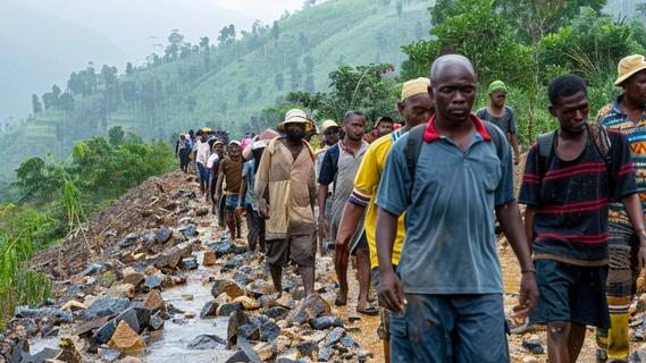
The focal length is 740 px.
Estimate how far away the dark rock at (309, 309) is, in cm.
681.6
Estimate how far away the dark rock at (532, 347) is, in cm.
548.4
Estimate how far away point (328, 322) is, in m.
6.54
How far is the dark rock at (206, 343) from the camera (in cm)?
688.7
